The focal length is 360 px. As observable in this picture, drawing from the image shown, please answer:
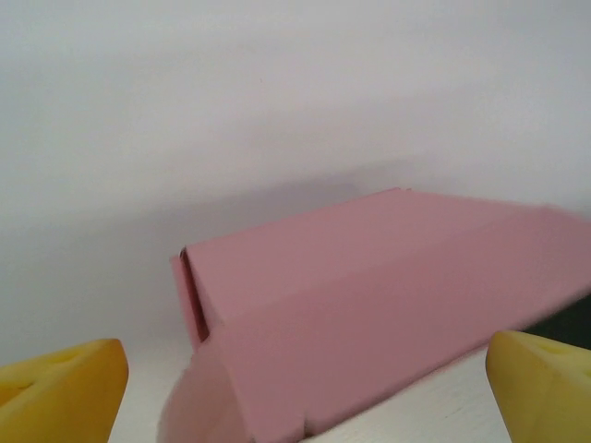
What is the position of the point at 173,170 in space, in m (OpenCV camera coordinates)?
(-0.082, -0.035, 0.248)

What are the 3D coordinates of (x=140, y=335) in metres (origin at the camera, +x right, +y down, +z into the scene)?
(-0.087, 0.065, 0.207)

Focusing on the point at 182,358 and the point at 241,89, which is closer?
the point at 182,358

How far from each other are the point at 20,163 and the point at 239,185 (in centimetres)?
13.7

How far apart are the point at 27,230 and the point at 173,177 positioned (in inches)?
3.55

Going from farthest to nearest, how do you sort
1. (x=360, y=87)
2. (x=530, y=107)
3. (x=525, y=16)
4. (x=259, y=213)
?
(x=525, y=16) → (x=530, y=107) → (x=360, y=87) → (x=259, y=213)

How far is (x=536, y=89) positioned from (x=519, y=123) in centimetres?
6.1

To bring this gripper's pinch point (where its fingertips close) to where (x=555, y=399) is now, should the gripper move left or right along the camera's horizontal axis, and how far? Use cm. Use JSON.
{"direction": "right", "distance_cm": 4.9}

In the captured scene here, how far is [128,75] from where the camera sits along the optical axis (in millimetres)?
267

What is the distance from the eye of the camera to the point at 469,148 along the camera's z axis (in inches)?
12.78

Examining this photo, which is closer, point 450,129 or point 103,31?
point 103,31

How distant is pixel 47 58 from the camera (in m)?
0.255

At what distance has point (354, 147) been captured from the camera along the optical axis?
0.963 feet

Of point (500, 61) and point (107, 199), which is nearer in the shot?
point (107, 199)

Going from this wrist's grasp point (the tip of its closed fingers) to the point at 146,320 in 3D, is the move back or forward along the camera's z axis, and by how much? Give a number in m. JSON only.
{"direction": "forward", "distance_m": 0.117}

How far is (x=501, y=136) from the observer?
0.341 meters

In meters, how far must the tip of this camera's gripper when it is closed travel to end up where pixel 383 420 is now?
0.165

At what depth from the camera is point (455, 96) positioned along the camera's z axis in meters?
0.345

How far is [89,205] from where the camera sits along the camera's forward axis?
226 mm

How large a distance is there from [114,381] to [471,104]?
369mm

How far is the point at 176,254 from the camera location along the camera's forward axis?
0.228 m

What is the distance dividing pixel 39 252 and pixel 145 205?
6.5cm

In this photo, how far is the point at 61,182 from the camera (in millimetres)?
227

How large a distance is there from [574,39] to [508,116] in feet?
0.626

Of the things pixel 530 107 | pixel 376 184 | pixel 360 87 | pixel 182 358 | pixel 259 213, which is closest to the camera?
pixel 182 358

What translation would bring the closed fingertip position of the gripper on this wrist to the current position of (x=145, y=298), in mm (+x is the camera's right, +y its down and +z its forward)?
(-90, 11, 121)

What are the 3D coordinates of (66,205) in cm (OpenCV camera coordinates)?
(-14.0, -1.0, 22.3)
